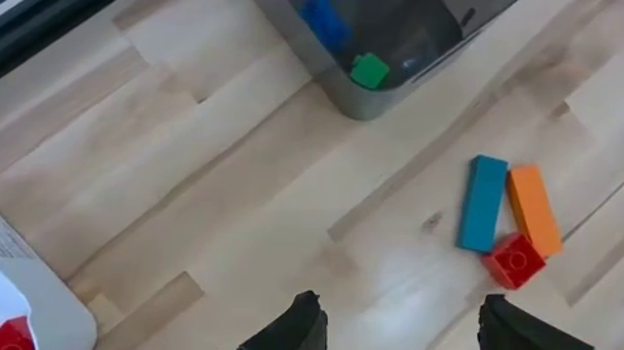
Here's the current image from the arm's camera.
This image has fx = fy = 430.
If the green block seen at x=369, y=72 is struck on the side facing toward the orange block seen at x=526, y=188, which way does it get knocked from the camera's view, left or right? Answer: left
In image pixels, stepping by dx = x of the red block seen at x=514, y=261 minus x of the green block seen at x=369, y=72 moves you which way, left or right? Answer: right
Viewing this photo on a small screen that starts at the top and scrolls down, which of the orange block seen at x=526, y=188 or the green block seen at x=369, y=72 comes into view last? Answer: the orange block
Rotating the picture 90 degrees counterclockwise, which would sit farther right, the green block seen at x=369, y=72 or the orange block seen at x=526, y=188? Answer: the orange block
